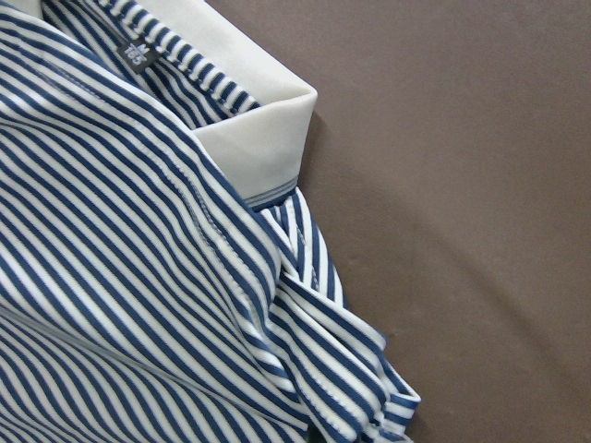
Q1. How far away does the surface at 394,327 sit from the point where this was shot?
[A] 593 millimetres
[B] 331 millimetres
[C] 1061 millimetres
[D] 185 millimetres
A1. [D]

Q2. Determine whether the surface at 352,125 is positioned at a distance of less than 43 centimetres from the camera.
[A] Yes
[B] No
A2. [A]

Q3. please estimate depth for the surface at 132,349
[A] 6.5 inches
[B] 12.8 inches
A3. [A]

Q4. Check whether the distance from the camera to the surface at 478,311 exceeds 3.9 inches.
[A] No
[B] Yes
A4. [B]

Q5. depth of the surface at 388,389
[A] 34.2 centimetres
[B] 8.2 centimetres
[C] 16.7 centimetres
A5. [C]

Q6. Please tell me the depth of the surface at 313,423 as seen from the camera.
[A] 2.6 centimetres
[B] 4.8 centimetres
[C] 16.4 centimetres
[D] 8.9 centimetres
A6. [C]

